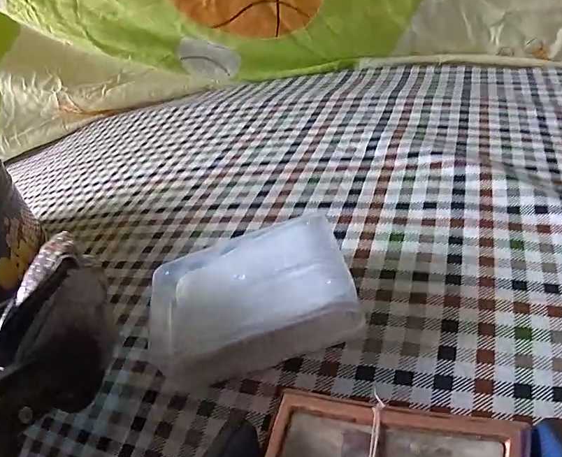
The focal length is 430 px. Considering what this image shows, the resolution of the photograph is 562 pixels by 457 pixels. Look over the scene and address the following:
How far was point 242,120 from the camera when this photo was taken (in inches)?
14.16

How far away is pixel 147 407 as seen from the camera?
0.503 feet

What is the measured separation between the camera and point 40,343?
119 mm

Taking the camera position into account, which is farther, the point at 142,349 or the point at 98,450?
the point at 142,349

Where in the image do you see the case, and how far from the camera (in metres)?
(64, 331), 0.126 metres

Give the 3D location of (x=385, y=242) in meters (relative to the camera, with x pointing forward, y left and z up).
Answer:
(0.191, -0.047, -0.006)

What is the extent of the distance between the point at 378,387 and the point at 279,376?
0.036m

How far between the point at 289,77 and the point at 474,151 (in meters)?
0.241

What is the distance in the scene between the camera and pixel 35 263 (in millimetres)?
147

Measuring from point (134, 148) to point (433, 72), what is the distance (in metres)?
0.278

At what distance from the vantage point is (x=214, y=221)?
243mm

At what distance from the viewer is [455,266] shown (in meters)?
0.168

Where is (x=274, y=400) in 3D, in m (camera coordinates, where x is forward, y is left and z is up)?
(0.141, 0.004, -0.059)

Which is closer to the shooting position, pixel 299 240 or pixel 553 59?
pixel 299 240

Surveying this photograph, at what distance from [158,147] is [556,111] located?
32.2 cm

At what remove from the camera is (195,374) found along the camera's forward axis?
14.5 cm

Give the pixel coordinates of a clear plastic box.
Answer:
(254,295)

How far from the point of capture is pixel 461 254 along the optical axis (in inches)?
6.76

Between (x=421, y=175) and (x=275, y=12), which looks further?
(x=275, y=12)
